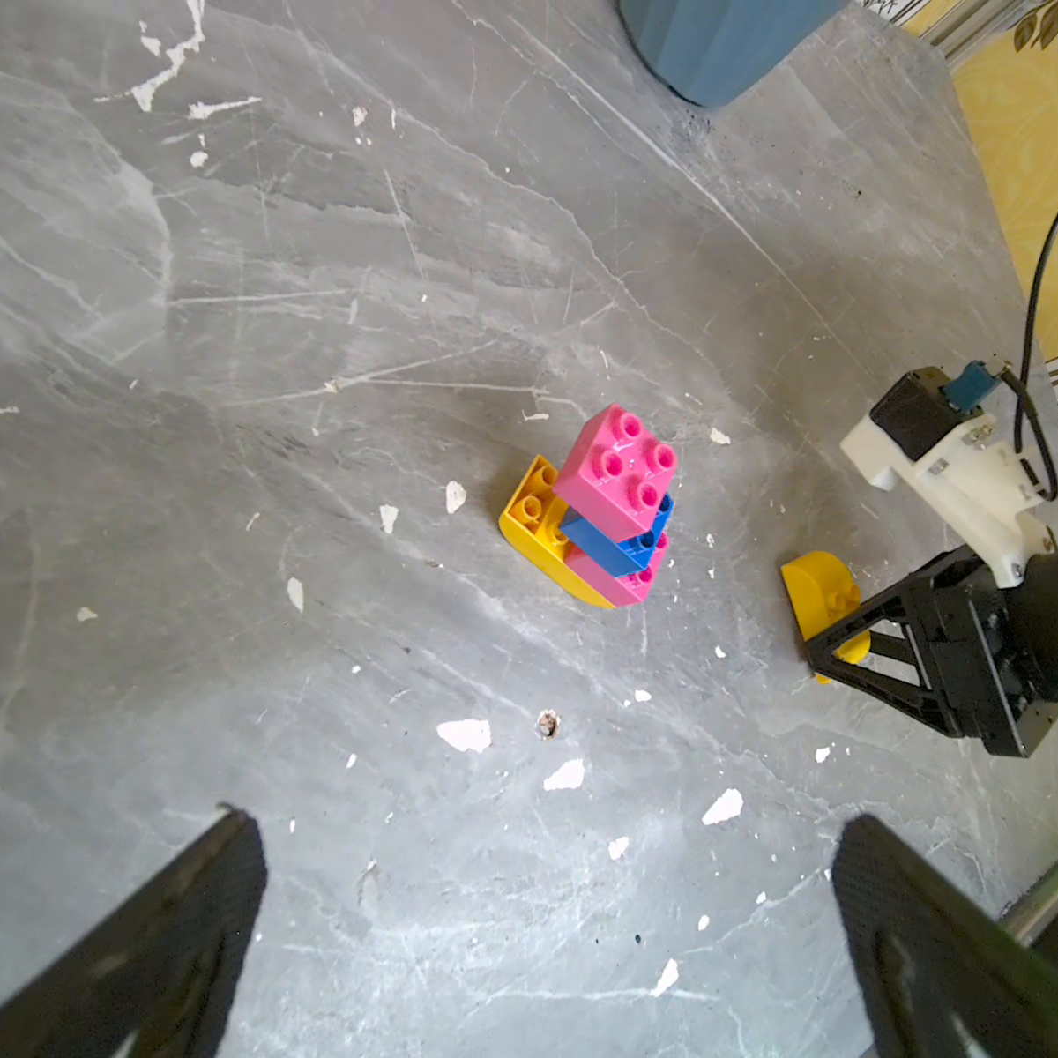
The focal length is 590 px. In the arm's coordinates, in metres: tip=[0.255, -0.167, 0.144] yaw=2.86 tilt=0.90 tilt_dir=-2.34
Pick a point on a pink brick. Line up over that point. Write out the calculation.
Pink brick: pixel (620, 468)
Spot straight below the gripper: (346, 771)
Offset right in the image ≈ 0.061 m
Offset up in the image ≈ 0.091 m
Image right, in the arm's axes = (cos(yaw), sin(yaw)) = (cos(2.86), sin(2.86)) = (-0.961, 0.278)
Image up, in the arm's axes = (-sin(yaw), cos(yaw)) = (-0.278, -0.961)
Move = offset right × image right + offset up × image up = 0.061 × (-0.961, 0.278) + 0.091 × (-0.278, -0.961) = (-0.084, -0.070) m
Target = tip + move = (0.255, -0.167) + (-0.084, -0.070) = (0.171, -0.237) m
Distance to move = √((-0.084)² + (-0.070)²) = 0.109 m
Lined up before the move (within 0.02 m)? 0.109 ≥ 0.02, so no
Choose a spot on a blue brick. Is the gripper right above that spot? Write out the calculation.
Blue brick: pixel (620, 556)
Spot straight below the gripper: (346, 771)
Offset right in the image ≈ 0.082 m
Offset up in the image ≈ 0.070 m
Image right, in the arm's axes = (cos(yaw), sin(yaw)) = (cos(2.86), sin(2.86)) = (-0.961, 0.278)
Image up, in the arm's axes = (-sin(yaw), cos(yaw)) = (-0.278, -0.961)
Move = offset right × image right + offset up × image up = 0.082 × (-0.961, 0.278) + 0.070 × (-0.278, -0.961) = (-0.098, -0.044) m
Target = tip + move = (0.255, -0.167) + (-0.098, -0.044) = (0.157, -0.211) m
Distance to move = √((-0.098)² + (-0.044)²) = 0.107 m
Lined up (within 0.02 m)? 0.107 ≥ 0.02, so no
